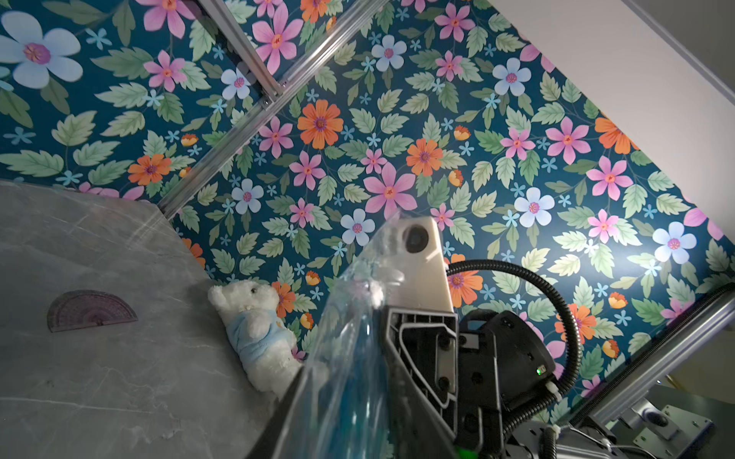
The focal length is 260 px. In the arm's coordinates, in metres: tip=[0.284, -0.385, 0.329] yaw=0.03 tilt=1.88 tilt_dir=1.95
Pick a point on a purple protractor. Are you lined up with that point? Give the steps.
Purple protractor: pixel (91, 310)
Spot straight below the gripper: below the image
Offset right in the image ≈ -0.208 m
Offset up in the image ≈ 0.256 m
Image right, in the arm's axes = (cos(yaw), sin(yaw)) = (cos(0.03), sin(0.03)) = (1.000, 0.030)
Image up, in the arm's axes = (-sin(yaw), cos(yaw)) = (-0.030, 1.000)
Move = offset right * image right + offset up * image up = -0.208 * (1.000, 0.030) + 0.256 * (-0.030, 1.000) = (-0.216, 0.250) m
New position = tip + move = (0.284, -0.385) + (-0.216, 0.250) = (0.068, -0.135) m
Length of the move = sqrt((-0.216)^2 + 0.250^2) = 0.330 m
Lined up (within 0.02 m)? 0.330 >= 0.02, so no
